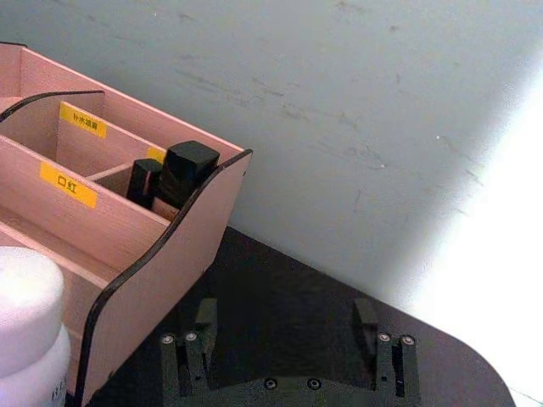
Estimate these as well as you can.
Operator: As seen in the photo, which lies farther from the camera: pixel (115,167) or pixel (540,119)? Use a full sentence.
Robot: Between pixel (115,167) and pixel (540,119), the greater distance from the camera belongs to pixel (540,119).
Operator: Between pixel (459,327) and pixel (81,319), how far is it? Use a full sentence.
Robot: Pixel (459,327) lies at a distance from pixel (81,319) of about 43.3 cm.
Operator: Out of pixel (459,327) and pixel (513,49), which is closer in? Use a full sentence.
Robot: Out of pixel (459,327) and pixel (513,49), closest to the camera is pixel (513,49).
